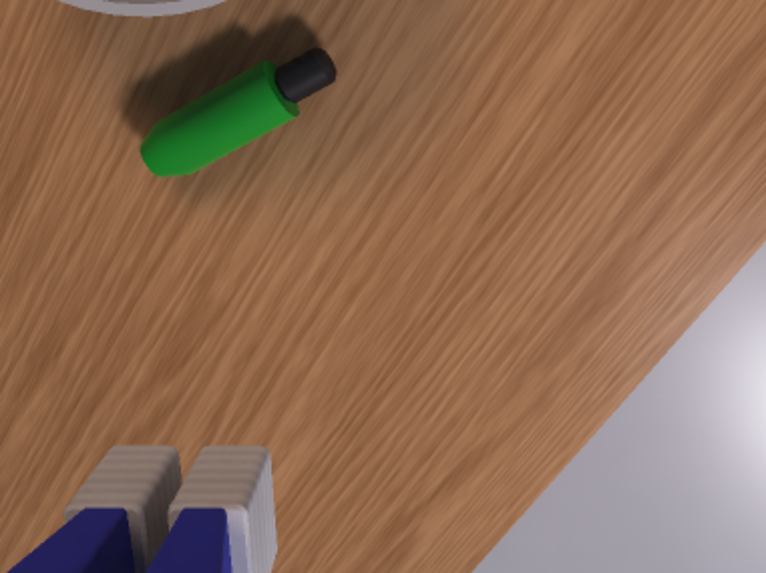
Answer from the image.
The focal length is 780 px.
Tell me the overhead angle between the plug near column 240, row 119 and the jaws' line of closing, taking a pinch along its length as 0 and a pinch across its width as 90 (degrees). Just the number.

28

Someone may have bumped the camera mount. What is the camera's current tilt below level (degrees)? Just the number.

65

